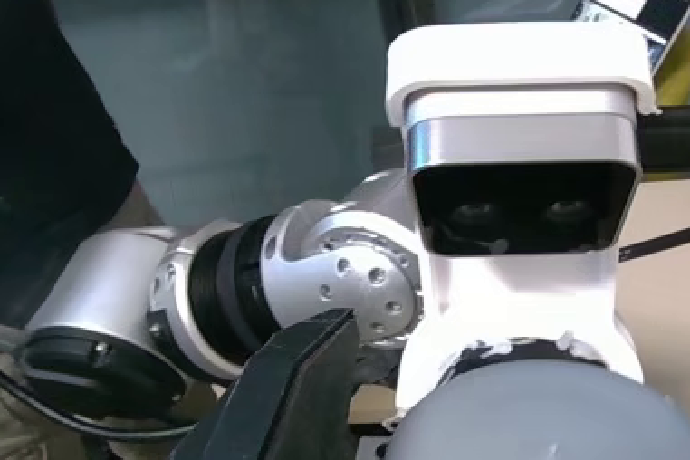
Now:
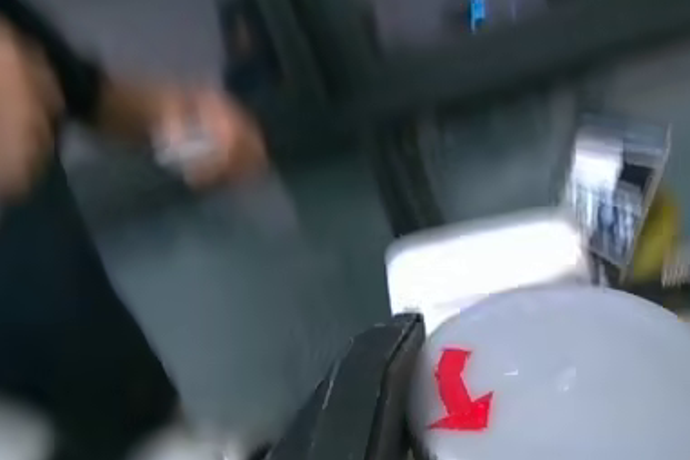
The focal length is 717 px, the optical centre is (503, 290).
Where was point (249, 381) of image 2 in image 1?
[216, 169]
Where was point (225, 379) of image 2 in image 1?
[192, 164]
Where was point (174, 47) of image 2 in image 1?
out of view
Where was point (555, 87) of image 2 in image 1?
out of view
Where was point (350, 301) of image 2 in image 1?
[330, 101]
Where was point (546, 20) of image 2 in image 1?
out of view
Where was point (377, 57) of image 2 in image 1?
out of view
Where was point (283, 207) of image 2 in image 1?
out of view
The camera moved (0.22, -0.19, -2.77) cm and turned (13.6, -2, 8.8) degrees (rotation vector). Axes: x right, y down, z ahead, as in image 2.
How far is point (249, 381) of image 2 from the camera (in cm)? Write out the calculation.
Same point in image 1: (216, 169)
Lens distortion: small
Corrected for the turn = (216, 169) rotated by (-13.6, 2, -8.8) degrees = (244, 383)
Shift in x = 244 − 249 = -5 px, too small to triangulate
Depth ≈ 136.9 cm
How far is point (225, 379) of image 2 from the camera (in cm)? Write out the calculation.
Same point in image 1: (192, 164)
Lens distortion: small
Corrected for the turn = (192, 164) rotated by (-13.6, 2, -8.8) degrees = (221, 382)
Shift in x = 221 − 225 = -4 px, too small to triangulate
Depth ≈ 136.8 cm
